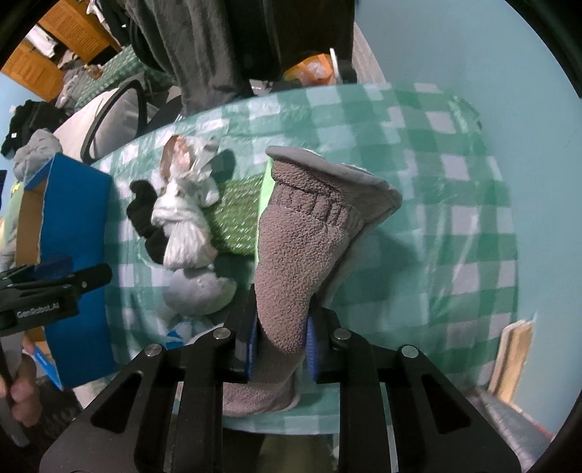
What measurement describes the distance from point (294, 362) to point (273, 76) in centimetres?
50.3

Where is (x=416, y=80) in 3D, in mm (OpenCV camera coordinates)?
(297, -343, 338)

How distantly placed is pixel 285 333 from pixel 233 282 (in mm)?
106

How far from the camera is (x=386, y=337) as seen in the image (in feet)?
0.586

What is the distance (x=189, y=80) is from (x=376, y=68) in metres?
0.586

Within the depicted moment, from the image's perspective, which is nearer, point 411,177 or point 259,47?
point 411,177

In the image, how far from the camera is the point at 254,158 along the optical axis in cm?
22.7

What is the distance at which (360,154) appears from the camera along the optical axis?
206 mm

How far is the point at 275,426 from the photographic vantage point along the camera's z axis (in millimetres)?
183

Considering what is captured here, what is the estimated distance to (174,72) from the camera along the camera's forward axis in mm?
433

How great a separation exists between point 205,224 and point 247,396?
0.461ft

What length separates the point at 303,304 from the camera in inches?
3.87

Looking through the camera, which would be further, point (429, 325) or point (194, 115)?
point (194, 115)

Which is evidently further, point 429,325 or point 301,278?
point 429,325

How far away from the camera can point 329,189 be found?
0.099 meters

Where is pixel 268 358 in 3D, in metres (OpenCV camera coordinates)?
(-0.006, 0.059, 0.097)

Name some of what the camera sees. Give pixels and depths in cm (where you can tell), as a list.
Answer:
- grey-brown fleece slipper sock (306, 232): 9.9 cm
- blue wall (473, 54)

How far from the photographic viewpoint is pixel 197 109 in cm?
51.2
